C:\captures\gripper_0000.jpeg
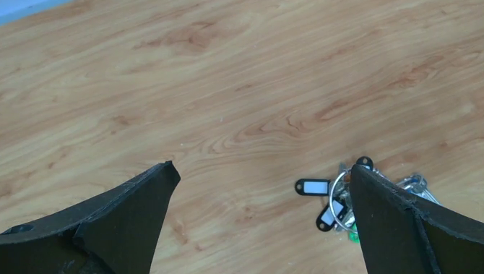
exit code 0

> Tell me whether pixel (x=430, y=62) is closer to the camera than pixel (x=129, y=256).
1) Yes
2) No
2
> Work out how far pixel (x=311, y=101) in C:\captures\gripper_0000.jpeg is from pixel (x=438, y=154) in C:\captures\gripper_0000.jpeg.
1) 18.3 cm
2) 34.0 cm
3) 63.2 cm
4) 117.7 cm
1
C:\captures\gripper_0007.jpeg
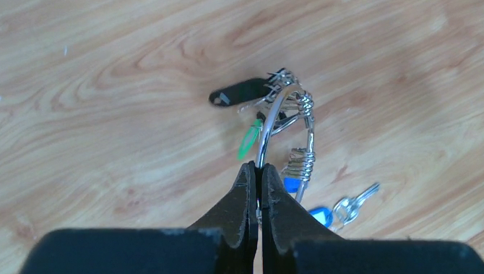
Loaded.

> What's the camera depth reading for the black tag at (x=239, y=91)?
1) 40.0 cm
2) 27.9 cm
2
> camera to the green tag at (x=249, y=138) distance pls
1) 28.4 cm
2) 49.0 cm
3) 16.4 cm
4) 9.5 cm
1
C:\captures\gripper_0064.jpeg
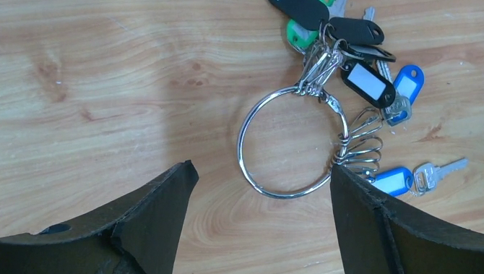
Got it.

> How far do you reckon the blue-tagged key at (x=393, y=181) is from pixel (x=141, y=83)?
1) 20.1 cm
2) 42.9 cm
1
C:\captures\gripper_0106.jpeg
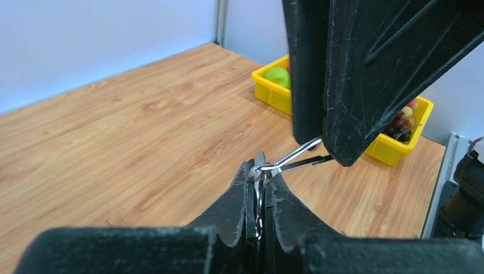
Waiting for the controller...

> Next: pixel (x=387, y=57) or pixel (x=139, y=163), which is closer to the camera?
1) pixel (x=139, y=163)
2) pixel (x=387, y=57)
2
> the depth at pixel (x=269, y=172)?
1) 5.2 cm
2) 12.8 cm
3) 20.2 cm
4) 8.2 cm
2
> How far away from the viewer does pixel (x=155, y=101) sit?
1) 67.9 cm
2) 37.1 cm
1
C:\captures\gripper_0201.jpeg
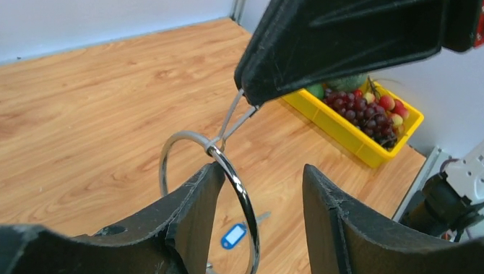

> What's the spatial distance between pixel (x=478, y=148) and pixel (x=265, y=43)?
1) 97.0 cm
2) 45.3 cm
2
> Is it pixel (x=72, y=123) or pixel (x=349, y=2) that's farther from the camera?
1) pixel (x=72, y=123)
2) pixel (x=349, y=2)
1
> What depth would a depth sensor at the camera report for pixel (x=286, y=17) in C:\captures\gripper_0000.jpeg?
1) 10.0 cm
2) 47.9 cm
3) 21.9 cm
2
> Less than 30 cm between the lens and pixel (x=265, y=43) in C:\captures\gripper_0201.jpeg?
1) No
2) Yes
2
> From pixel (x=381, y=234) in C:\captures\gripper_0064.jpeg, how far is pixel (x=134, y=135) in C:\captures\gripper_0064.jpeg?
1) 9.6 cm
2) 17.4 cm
2
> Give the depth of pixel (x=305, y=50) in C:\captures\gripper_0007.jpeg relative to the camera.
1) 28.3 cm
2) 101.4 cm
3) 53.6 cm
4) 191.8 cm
1
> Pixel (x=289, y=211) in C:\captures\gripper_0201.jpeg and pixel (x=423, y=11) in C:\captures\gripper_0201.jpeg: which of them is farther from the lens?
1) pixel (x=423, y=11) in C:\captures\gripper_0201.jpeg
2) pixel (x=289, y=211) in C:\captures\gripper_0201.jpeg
2
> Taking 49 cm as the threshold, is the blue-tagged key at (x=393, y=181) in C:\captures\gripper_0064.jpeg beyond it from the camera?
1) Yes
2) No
2
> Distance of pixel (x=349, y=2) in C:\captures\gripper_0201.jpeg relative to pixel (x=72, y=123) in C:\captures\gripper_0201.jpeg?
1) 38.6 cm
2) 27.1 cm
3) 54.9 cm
3
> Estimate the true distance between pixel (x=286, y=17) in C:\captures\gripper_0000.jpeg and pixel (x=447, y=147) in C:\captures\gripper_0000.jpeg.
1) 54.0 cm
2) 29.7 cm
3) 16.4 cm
2
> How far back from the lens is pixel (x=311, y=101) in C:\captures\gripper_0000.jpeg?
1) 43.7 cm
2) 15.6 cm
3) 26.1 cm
1
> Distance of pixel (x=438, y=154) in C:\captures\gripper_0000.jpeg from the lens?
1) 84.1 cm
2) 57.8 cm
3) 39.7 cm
3
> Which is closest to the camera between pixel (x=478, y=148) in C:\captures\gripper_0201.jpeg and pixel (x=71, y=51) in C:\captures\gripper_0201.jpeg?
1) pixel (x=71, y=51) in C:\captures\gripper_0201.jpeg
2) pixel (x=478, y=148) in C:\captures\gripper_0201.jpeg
2
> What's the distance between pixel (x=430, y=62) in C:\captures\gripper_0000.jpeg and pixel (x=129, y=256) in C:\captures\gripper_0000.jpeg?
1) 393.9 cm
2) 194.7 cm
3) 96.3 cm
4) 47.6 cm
4
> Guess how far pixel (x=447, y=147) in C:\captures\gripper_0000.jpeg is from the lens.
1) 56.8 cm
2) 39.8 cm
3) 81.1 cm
2
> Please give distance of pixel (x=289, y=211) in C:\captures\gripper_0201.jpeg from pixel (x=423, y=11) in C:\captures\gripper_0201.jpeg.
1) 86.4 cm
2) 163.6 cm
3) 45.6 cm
3
